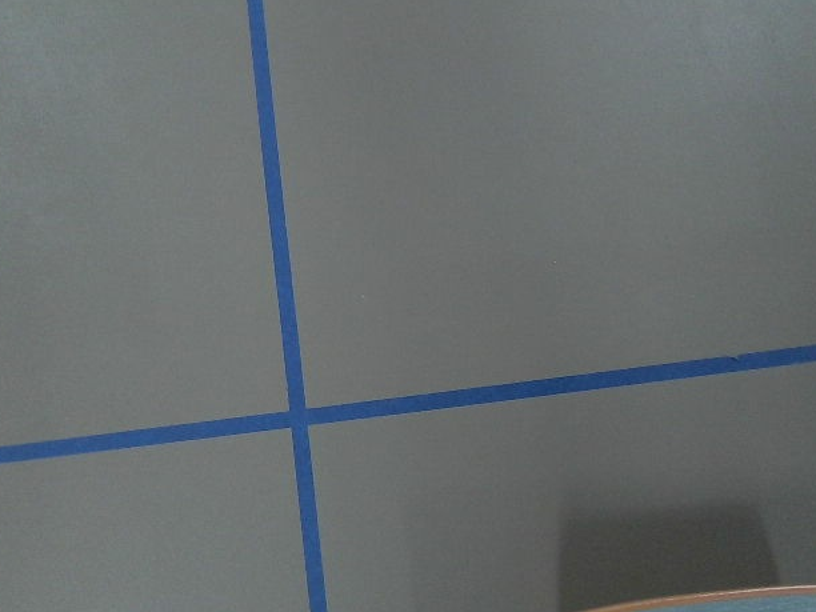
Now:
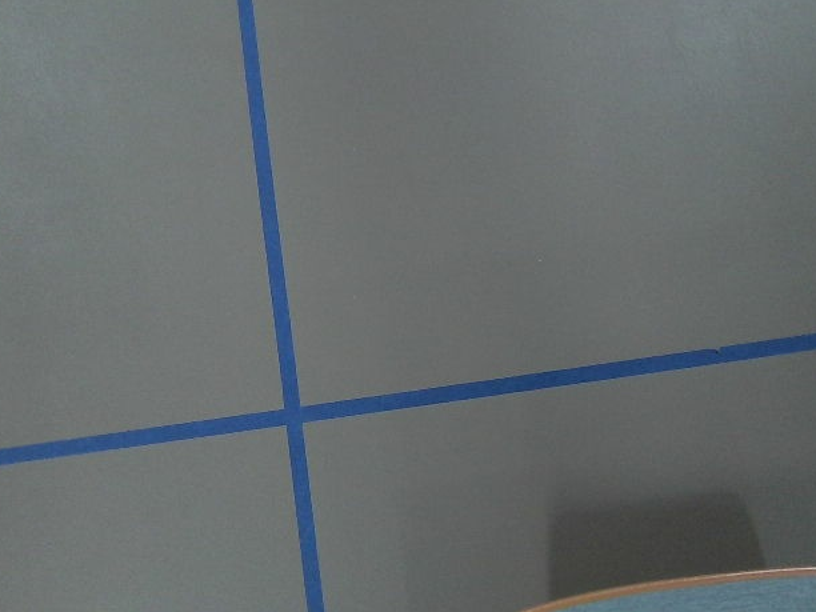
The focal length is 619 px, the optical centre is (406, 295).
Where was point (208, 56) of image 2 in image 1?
[214, 43]
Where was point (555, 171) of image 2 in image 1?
[573, 169]
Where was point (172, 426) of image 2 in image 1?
[173, 426]
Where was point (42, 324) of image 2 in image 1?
[39, 319]
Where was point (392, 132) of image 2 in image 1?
[405, 126]
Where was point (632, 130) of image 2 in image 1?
[654, 128]
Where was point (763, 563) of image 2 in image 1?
[777, 577]
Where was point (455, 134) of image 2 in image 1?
[470, 128]
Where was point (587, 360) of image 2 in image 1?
[602, 366]
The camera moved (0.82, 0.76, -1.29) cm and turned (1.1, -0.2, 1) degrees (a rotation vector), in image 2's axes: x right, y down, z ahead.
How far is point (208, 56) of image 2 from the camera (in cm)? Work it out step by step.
Same point in image 1: (214, 43)
Lens distortion: small
Corrected for the turn = (214, 43) rotated by (-1.1, 0.2, -1) degrees = (214, 60)
Shift in x = 214 - 208 = 6 px, too small to triangulate
Estimated depth ≈ 41.4 cm
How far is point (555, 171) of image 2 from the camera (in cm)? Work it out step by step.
Same point in image 1: (573, 169)
Lens distortion: small
Corrected for the turn = (573, 169) rotated by (-1.1, 0.2, -1) degrees = (573, 178)
Shift in x = 573 - 555 = 18 px
Pixels from centre = 573 - 406 = 167 px
Depth = (focal length * move right - pixels from centre * move ahead) / shift = (619 * 0.82 - 167 * (-1.29)) / 18 = (507.58 - (-215.43)) / 18 = 723.01 / 18 = 40.2 cm
